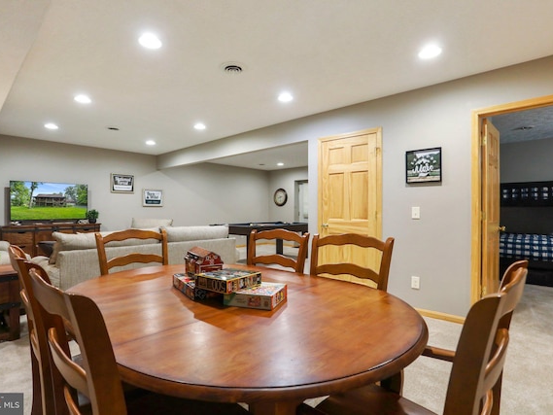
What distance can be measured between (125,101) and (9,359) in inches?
111

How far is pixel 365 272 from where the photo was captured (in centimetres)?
164

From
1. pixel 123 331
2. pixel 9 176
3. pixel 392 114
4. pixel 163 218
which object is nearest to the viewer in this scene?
pixel 123 331

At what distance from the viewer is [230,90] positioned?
3390mm

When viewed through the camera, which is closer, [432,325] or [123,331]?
[123,331]

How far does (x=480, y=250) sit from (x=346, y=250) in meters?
1.37

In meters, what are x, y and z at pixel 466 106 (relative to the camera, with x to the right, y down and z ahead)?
(1.83, -0.98, 3.06)

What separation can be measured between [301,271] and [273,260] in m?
0.19

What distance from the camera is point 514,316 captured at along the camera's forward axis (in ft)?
10.9

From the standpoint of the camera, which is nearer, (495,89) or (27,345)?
(27,345)

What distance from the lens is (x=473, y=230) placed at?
2.98 m

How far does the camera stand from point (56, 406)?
0.81 m

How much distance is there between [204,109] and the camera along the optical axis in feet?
13.1

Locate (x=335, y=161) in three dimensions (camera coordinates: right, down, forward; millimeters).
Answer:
(748, -580, 3967)

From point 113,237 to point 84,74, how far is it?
1933 mm

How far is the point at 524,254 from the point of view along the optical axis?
4.81 metres

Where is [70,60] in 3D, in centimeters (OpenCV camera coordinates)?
(-179, -127, 264)

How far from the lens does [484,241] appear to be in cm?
302

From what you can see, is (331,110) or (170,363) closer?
(170,363)

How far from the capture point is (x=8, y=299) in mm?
2512

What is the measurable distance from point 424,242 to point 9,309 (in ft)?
12.7

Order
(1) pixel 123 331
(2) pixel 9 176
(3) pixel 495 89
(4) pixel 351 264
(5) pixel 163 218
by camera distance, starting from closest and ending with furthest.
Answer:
(1) pixel 123 331 → (4) pixel 351 264 → (3) pixel 495 89 → (2) pixel 9 176 → (5) pixel 163 218

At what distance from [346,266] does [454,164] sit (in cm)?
212
